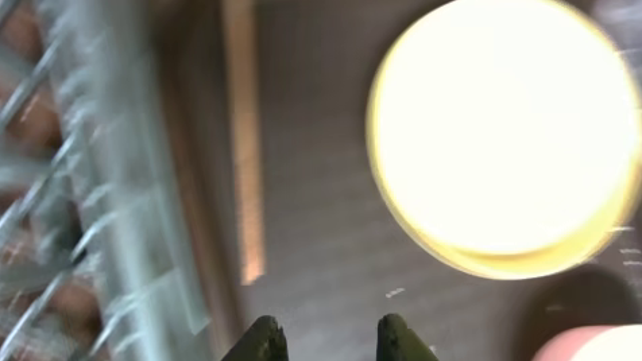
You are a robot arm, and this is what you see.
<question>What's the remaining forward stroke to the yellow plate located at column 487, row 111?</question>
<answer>218 mm</answer>
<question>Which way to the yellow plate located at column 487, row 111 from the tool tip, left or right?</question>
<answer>right</answer>
